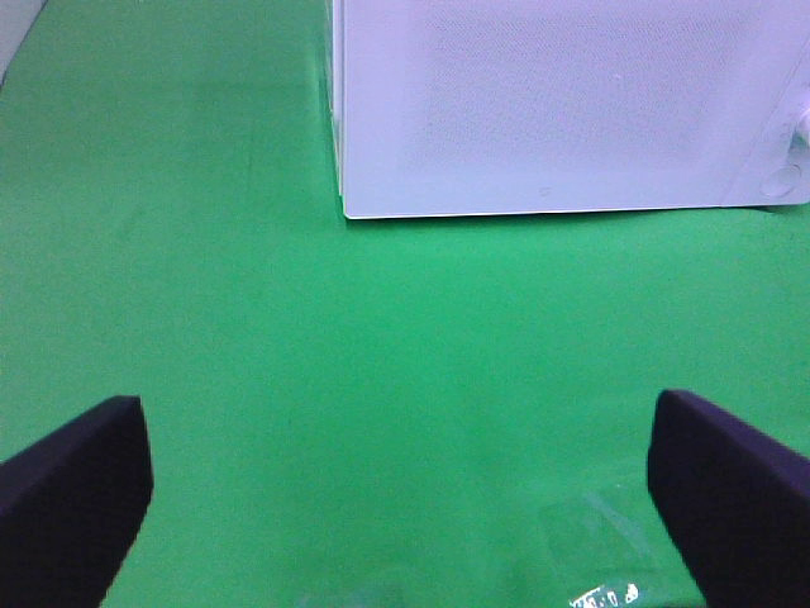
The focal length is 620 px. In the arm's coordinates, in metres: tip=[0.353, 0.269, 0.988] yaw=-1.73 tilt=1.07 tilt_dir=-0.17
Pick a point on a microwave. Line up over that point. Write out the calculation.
Microwave: pixel (473, 107)
Where the gripper would land: below the image
Gap right in the image ≈ 0.062 m
Gap up in the image ≈ 0.351 m
Image right, in the arm's axes = (cos(yaw), sin(yaw)) = (cos(-1.73), sin(-1.73)) = (-0.159, -0.987)
Image up, in the arm's axes = (-sin(yaw), cos(yaw)) = (0.987, -0.159)
Move = gap right × image right + gap up × image up = 0.062 × (-0.159, -0.987) + 0.351 × (0.987, -0.159) = (0.337, -0.117) m
New position = tip + move = (0.353, 0.269) + (0.337, -0.117) = (0.690, 0.152) m
Length of the move = √(0.337² + (-0.117)²) = 0.357 m
Lined up to begin with (within 0.02 m)? 0.357 ≥ 0.02, so no
